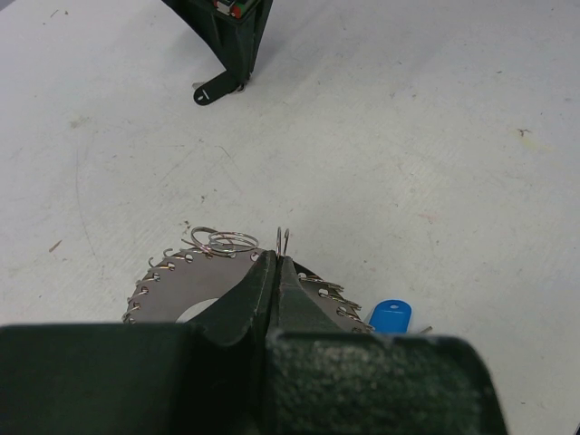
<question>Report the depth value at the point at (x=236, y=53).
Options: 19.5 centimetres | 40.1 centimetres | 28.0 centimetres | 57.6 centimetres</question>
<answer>28.0 centimetres</answer>
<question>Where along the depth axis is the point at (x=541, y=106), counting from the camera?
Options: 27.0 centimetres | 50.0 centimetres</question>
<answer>27.0 centimetres</answer>
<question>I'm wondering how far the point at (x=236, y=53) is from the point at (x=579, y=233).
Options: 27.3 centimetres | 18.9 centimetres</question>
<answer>27.3 centimetres</answer>
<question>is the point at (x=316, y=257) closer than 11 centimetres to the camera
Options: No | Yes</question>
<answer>No</answer>
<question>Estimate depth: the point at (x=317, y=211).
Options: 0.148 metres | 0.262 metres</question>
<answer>0.262 metres</answer>
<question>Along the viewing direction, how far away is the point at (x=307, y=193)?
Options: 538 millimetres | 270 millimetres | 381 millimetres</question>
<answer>270 millimetres</answer>
